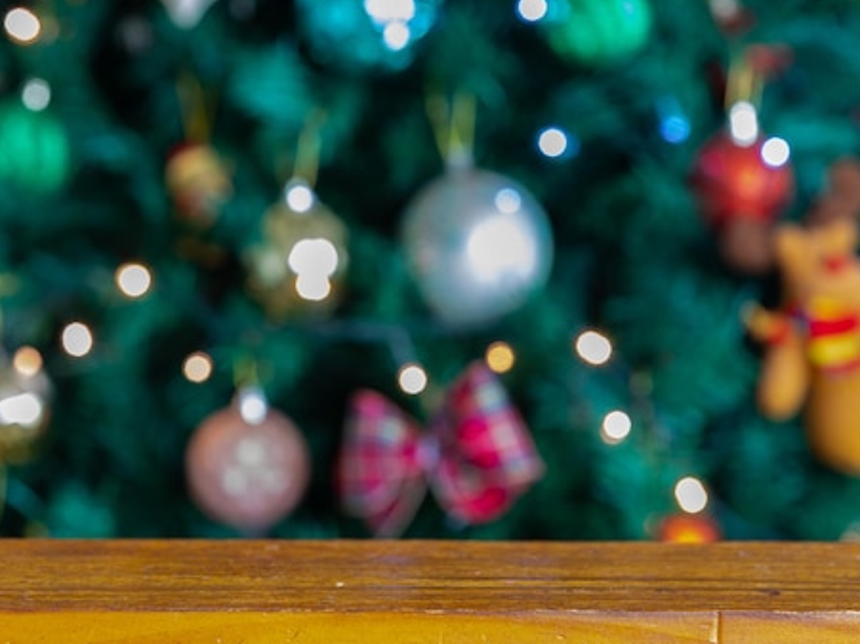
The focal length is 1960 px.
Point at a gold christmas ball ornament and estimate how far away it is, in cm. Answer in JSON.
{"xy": [246, 465], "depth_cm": 101.8}
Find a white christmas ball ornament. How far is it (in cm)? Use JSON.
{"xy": [475, 246], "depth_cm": 100.3}
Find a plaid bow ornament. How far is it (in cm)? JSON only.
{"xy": [435, 456], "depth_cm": 104.3}
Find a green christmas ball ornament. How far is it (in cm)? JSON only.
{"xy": [599, 14], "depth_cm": 102.4}
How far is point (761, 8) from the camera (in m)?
1.102
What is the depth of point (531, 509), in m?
1.073
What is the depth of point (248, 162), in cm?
108.2
